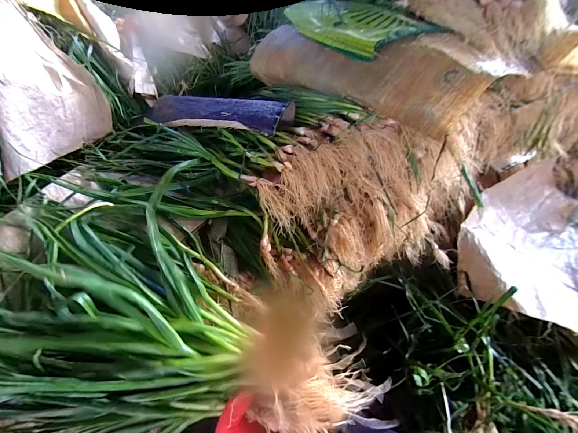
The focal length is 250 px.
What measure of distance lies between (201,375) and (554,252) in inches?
46.40

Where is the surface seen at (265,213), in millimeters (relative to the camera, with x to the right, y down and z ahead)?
(-48, -7, 509)

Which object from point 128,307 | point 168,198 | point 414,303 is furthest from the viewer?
point 414,303

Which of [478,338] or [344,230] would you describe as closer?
[344,230]

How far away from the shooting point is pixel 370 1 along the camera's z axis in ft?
1.895

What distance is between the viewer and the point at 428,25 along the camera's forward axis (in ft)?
1.580

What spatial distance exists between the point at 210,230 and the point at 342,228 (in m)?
0.273

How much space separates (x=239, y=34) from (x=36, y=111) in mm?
716

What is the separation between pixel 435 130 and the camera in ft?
1.457

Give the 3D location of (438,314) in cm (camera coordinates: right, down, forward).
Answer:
(37.3, 24.4, 62.3)

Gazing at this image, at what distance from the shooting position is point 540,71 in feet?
1.512

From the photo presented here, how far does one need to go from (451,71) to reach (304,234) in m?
0.381

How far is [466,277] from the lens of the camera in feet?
2.186

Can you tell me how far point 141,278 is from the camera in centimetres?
40.4

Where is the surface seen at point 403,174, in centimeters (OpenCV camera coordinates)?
(24.8, -9.2, 54.3)

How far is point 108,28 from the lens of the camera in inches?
34.25

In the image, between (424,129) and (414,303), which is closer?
(424,129)

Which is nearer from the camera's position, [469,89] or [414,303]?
[469,89]

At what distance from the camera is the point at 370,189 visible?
53.5cm

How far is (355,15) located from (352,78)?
186mm

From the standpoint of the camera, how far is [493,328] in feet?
1.941

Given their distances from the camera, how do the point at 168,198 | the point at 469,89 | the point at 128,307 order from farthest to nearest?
the point at 168,198
the point at 469,89
the point at 128,307

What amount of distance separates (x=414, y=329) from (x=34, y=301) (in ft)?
2.618
